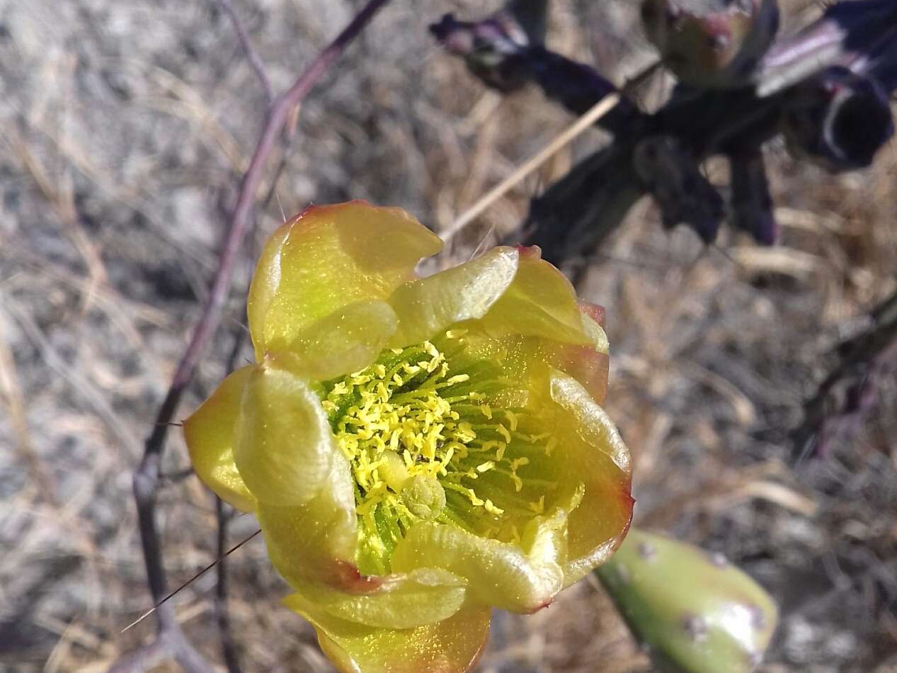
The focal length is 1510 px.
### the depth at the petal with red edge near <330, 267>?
Roughly 151 millimeters from the viewpoint.

